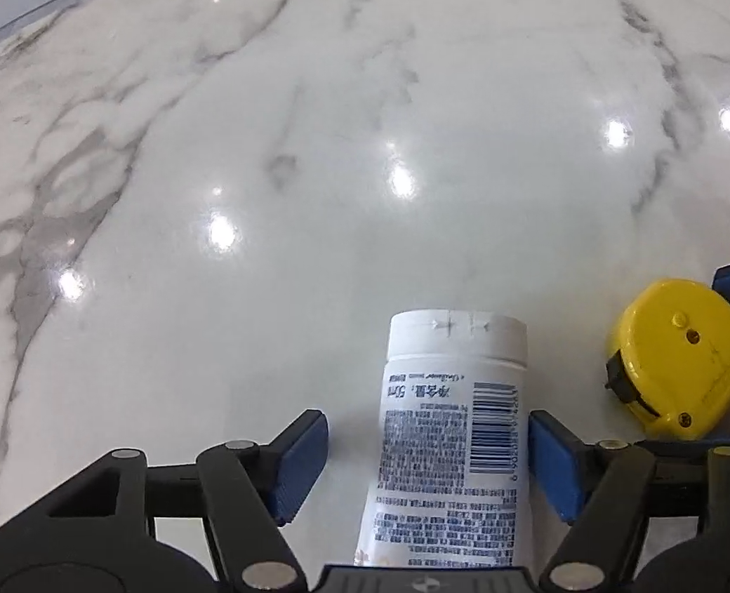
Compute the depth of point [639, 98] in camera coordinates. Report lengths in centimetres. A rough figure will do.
About 22 cm

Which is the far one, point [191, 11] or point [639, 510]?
Point [191, 11]

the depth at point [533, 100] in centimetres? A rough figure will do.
About 23 cm

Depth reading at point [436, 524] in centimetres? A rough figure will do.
About 13 cm

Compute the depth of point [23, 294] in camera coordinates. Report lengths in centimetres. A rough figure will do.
About 21 cm

